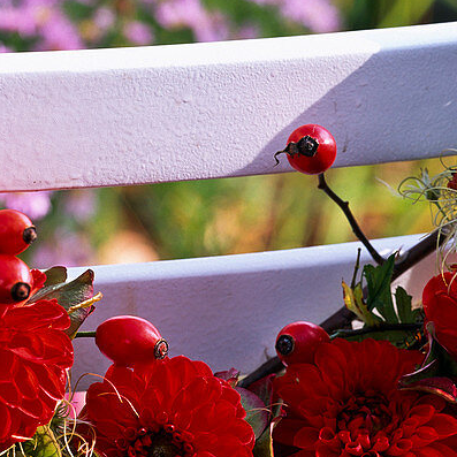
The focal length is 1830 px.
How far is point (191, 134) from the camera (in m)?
0.747
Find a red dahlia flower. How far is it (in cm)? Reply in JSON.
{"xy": [366, 440], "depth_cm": 76.8}
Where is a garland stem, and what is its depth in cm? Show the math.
Position in the image: (347, 314)
Edge pixels: (240, 386), (438, 236)
Apparent span = sqrt((438 - 240)^2 + (386 - 236)^2) = 248 px
Real span: about 10.8 cm
Depth = focal length * real span / apparent span = 1830 * 10.8 / 248 = 79.7 cm
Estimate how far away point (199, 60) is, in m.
0.738
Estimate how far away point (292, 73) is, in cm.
75.3
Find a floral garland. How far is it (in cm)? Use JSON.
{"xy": [173, 431], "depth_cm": 75.8}
